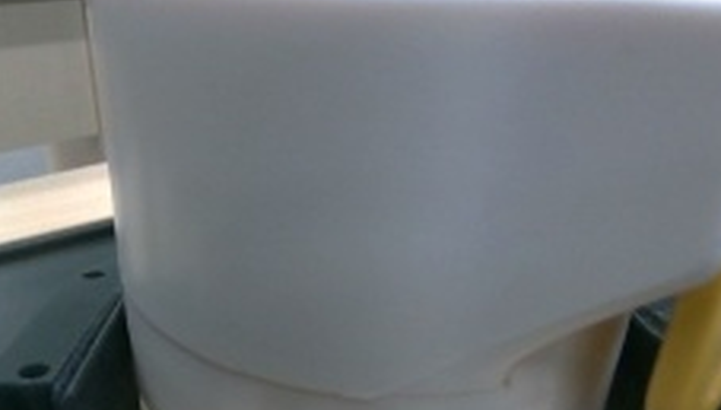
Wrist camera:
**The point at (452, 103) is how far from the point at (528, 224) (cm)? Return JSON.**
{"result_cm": 1.1}

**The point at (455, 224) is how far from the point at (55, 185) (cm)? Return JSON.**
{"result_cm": 39.0}

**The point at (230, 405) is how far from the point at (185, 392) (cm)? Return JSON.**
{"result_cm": 0.6}

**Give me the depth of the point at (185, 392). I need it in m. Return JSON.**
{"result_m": 0.066}

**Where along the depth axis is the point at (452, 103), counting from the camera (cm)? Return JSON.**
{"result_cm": 4.7}

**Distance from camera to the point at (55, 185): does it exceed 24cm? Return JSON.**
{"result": true}

